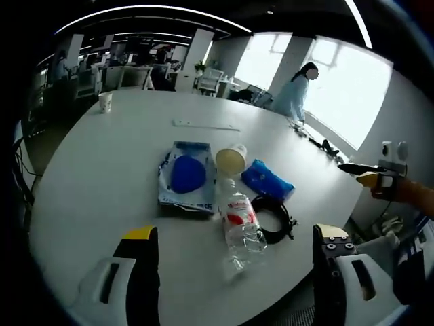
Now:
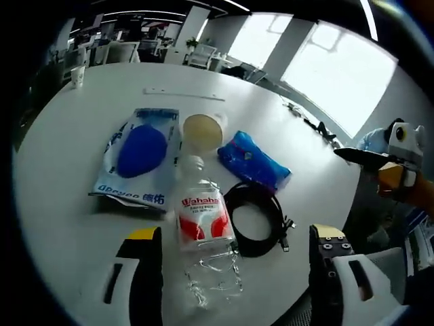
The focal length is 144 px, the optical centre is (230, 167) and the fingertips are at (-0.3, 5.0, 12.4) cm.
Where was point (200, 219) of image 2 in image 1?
[240, 214]
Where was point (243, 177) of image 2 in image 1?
[260, 192]
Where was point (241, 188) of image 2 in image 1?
[260, 199]
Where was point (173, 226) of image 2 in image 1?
[218, 223]
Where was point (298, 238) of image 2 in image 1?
[302, 233]
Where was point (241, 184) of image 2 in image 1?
[259, 196]
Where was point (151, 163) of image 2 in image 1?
[197, 183]
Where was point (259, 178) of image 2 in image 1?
[271, 192]
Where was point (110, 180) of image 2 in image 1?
[169, 194]
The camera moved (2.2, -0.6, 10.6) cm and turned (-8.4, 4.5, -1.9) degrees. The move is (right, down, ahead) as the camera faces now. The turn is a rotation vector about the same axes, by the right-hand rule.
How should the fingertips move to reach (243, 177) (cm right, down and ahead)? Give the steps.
In image 1: (260, 192)
Lens distortion: small
Corrected for the turn = (260, 192) rotated by (8.4, -4.5, 1.9) degrees = (248, 171)
Disparity in y = 171 - 177 = -6 px, too small to triangulate
Estimated depth ~ 25.3 cm
Right of the camera = (x - centre x) * depth / focal length = (243 - 230) * 25.3 / 144 = 2.3 cm
Down from the camera = (y - centre y) * depth / focal length = (177 - 167) * 25.3 / 144 = 1.8 cm
From the fingertips = (right, down, depth) - fingertips = (2.3, 1.8, 25.3) - (-0.3, 5.0, 12.4) = (2.6, -3.2, 12.9) cm
Between the fingers? no
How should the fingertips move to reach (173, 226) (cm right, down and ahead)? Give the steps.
In image 1: (218, 223)
Lens distortion: too large to triangulate
Estimated depth ~ 15.3 cm
Right of the camera ~ -6.8 cm
Down from the camera ~ 7.0 cm
From the fingertips = (right, down, depth) - fingertips = (-6.8, 7.0, 15.3) - (-0.3, 5.0, 12.4) = (-6.5, 2.0, 2.9) cm
Between the fingers? no
